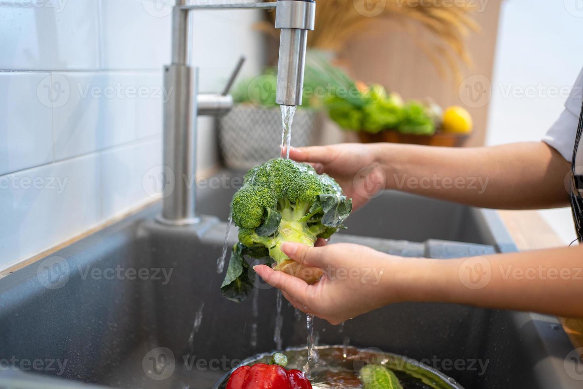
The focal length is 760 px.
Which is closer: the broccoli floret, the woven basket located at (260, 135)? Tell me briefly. Going with the broccoli floret.
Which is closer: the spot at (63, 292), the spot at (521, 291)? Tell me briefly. Going with the spot at (521, 291).
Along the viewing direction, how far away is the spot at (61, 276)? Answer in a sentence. That's 914 mm.
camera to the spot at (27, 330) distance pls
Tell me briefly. About 853 mm.
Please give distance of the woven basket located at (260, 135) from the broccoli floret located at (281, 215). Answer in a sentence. It's about 545 mm.
